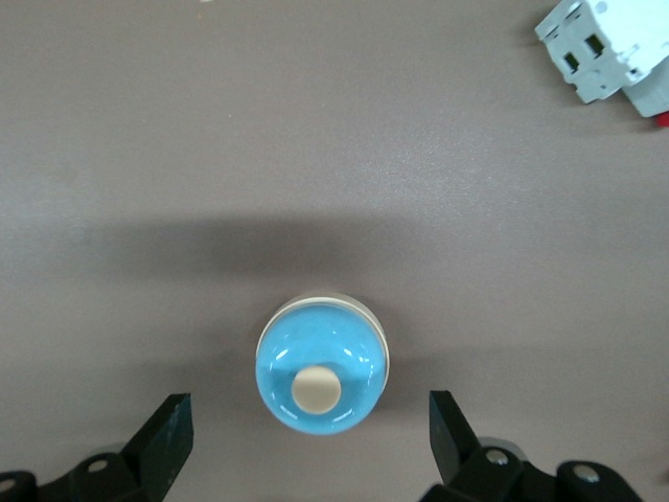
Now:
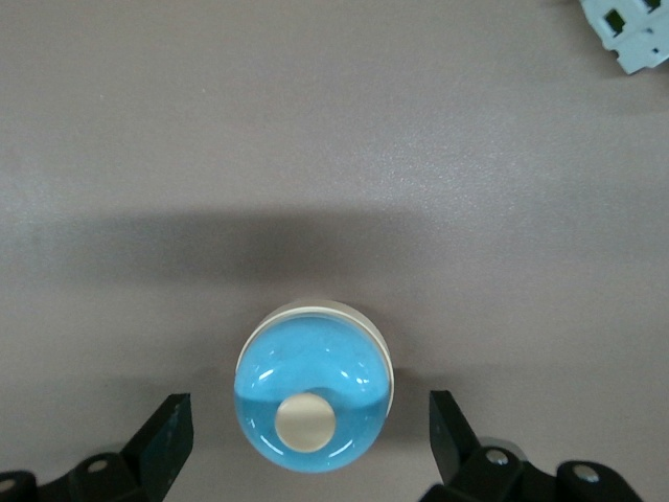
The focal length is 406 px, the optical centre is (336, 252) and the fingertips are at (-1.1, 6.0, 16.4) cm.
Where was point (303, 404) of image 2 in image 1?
[315, 374]
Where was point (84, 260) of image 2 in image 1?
[127, 258]
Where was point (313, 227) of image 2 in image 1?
[321, 230]
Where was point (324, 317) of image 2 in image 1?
[331, 305]
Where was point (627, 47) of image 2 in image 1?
[583, 82]
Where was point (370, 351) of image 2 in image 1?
[369, 334]
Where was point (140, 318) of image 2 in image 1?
[174, 307]
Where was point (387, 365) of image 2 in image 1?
[383, 346]
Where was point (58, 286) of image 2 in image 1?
[104, 280]
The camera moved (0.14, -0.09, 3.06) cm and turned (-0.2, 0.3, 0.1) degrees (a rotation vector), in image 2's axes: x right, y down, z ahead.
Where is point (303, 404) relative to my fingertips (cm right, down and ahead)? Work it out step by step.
Same point in image 1: (315, 374)
Lens distortion: small
Without the rotation = (315, 374) rotated by (0.2, -0.3, -0.1) degrees = (313, 373)
Parallax in y = 373 - 404 = -31 px
Pixels from centre = 373 - 252 = 121 px
Depth = (focal length * move down - pixels from centre * move ahead) / parallax = (406 * (-0.09) - 121 * 3.06) / (-31) = (-36.54 - 370.26) / (-31) = -406.8 / (-31) = 13.1 cm
Right of the camera = (x - centre x) * depth / focal length = (303 - 336) * 13.1 / 406 = -1.1 cm
Down from the camera = (y - centre y) * depth / focal length = (404 - 252) * 13.1 / 406 = 4.9 cm
From the fingertips = (right, down, depth) - fingertips = (-1.1, 4.9, 13.1) - (-1.1, 6.0, 16.4) = (0.0, -1.1, -3.3) cm
Between the fingers? maybe
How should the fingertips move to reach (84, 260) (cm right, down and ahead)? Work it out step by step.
Same point in image 1: (127, 258)
Lens distortion: small
Without the rotation = (127, 258) rotated by (0.2, -0.3, -0.1) degrees = (124, 257)
Parallax in x = 124 - 84 = 40 px
Pixels from centre = 124 - 336 = -212 px
Depth = (focal length * move right - pixels from centre * move ahead) / parallax = (406 * 0.14 - (-212) * 3.06) / 40 = (56.84 - (-648.72)) / 40 = 705.56 / 40 = 17.6 cm
Right of the camera: about -11.1 cm
Down from the camera: about 0.4 cm
From the fingertips = (right, down, depth) - fingertips = (-11.1, 0.4, 17.6) - (-1.1, 6.0, 16.4) = (-10.0, -5.6, 1.2) cm
Between the fingers? no
